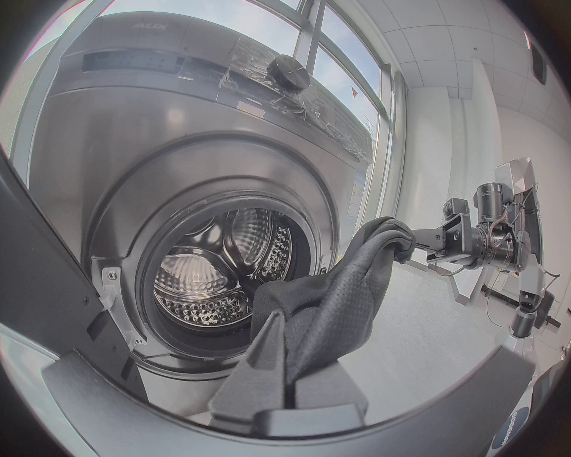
> Estimate the distance between the camera and pixel x=159, y=334. A rough figure will do. Use a full sentence.
The distance from the camera to pixel x=159, y=334 is 0.16 meters.
> What's the z-distance of pixel x=303, y=262 from the camera? A rough figure will do. Use a full sentence.
Pixel x=303, y=262 lies at roughly 0.34 meters from the camera.
> depth from camera for pixel x=221, y=173
A rough figure will do. Use a full sentence.
In this image, the depth of pixel x=221, y=173 is roughly 0.17 meters.
> Pixel x=151, y=183 vs pixel x=278, y=104, which is nearer the lens? Use a full sentence.
Measured from the camera, the closer of pixel x=151, y=183 and pixel x=278, y=104 is pixel x=151, y=183.
